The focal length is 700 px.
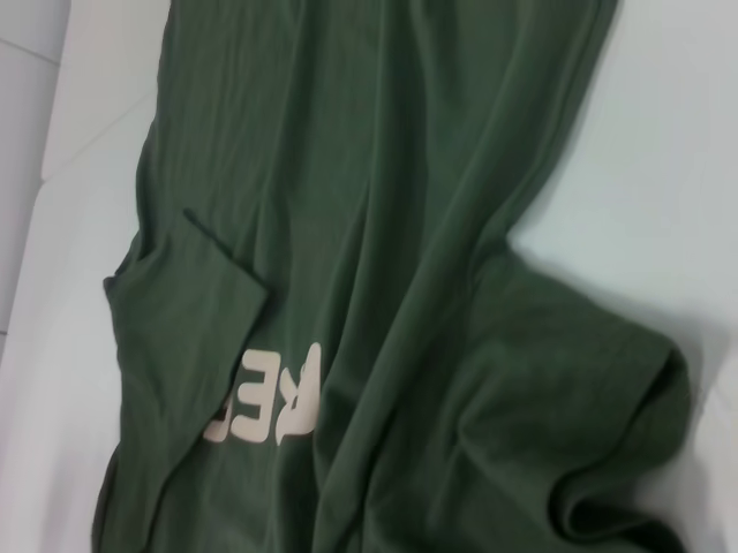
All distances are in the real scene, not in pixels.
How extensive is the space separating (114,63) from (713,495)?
2.549 ft

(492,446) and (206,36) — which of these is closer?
(492,446)

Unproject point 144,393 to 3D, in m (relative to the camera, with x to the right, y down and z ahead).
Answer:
(-0.173, 0.085, 0.525)

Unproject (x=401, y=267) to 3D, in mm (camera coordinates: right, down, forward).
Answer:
(13, -6, 352)

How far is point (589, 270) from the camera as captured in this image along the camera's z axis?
27.9cm

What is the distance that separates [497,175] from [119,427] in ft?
1.372

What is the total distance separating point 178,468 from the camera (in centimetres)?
48.2

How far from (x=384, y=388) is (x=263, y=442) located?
13.0cm

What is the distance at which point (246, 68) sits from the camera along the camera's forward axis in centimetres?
54.2

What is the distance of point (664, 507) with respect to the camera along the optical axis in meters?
0.238

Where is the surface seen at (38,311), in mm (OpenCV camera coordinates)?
(-393, 38, 822)

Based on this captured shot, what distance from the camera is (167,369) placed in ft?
1.676

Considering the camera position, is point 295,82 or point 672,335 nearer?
point 672,335

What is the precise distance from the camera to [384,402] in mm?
321

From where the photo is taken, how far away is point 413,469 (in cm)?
31.5

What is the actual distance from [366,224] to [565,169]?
110mm

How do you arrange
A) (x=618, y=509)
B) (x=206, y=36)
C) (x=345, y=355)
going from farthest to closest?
(x=206, y=36) > (x=345, y=355) > (x=618, y=509)

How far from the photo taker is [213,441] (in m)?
0.461

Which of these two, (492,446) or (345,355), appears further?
(345,355)

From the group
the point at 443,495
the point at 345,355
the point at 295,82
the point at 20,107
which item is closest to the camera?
the point at 443,495

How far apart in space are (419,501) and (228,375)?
0.620ft

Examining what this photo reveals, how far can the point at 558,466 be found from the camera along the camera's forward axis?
25.9 cm

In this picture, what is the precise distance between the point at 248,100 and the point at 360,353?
263mm
